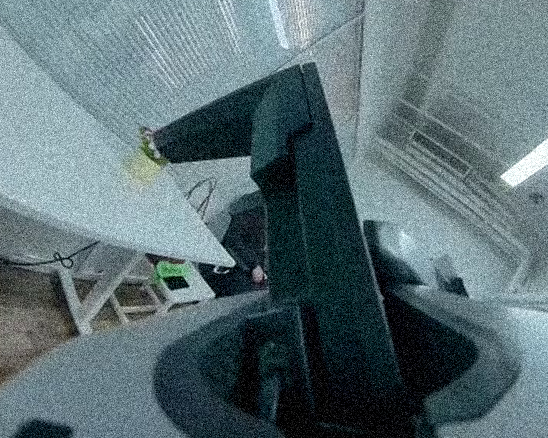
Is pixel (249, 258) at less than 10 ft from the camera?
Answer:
yes
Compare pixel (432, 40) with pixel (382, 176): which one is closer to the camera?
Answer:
pixel (432, 40)
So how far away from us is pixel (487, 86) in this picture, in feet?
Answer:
4.5 ft
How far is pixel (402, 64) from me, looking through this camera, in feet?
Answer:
6.0 ft
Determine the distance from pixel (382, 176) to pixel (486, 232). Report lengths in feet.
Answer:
5.4 ft
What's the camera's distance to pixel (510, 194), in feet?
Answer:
6.6 ft
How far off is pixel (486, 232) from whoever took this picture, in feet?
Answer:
7.4 ft
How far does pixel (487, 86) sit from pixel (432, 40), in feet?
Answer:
2.5 ft
